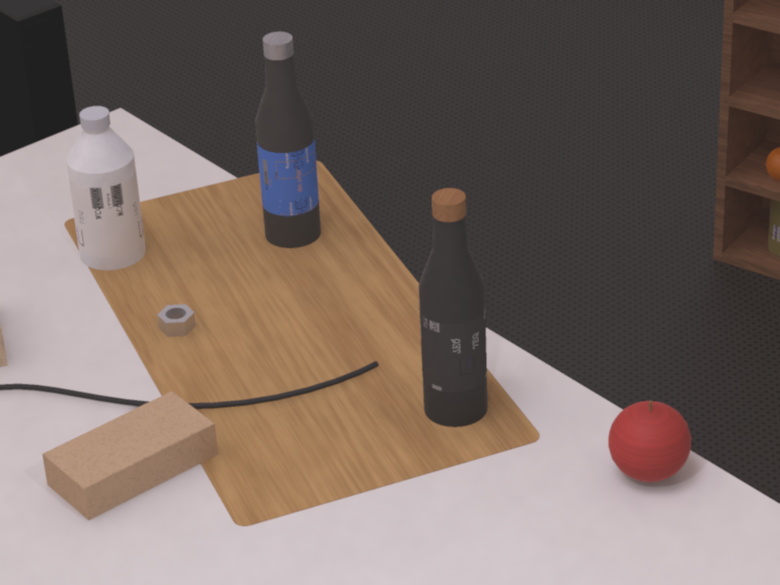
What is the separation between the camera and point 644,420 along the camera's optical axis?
6.321 feet

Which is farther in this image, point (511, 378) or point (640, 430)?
point (511, 378)

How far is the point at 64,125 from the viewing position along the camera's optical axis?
11.286 feet

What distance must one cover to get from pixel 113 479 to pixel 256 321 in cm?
31.2

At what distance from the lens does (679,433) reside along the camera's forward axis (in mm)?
1927

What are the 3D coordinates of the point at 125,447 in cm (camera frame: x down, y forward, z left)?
(13.9, 197.4, 23.8)

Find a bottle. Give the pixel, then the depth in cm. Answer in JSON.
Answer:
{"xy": [104, 195], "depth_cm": 224.5}

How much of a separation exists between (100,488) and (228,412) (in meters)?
0.181

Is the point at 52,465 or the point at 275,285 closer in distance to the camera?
the point at 52,465

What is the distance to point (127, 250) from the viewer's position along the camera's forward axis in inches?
90.12

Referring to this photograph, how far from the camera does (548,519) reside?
1.922m

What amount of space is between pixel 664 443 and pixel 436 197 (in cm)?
29.4

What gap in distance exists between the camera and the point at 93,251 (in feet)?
7.500

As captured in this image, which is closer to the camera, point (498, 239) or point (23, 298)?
point (23, 298)

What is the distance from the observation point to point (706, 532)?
1.898 meters

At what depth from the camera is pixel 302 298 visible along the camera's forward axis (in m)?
2.234

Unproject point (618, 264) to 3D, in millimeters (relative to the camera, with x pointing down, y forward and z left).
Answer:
(-50, 3943, -410)

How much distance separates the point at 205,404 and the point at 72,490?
18.1 cm
